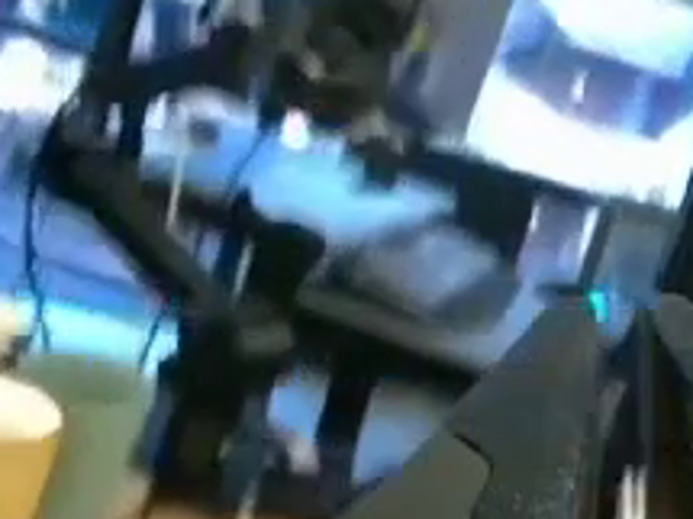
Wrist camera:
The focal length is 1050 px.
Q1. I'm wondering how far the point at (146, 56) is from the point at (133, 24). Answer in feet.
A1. 1.8

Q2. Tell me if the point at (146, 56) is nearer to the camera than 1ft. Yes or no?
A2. no

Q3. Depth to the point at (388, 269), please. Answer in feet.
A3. 4.8

